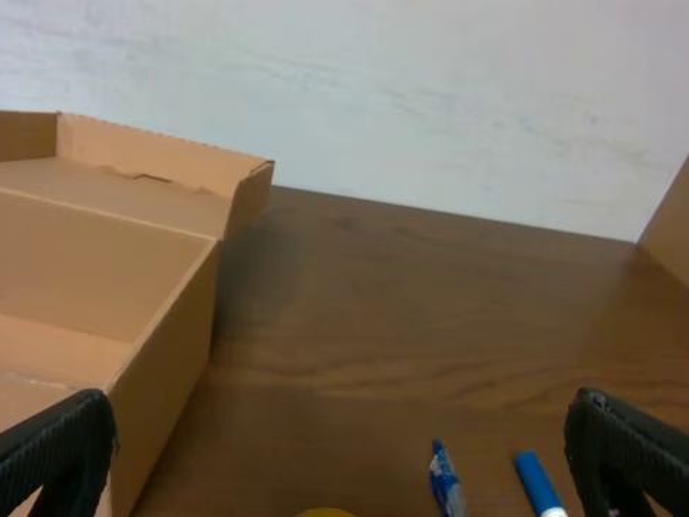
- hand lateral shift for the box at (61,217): Left by 17.2 centimeters.
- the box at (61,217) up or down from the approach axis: Down.
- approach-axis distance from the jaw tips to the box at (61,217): 19.9 centimeters.
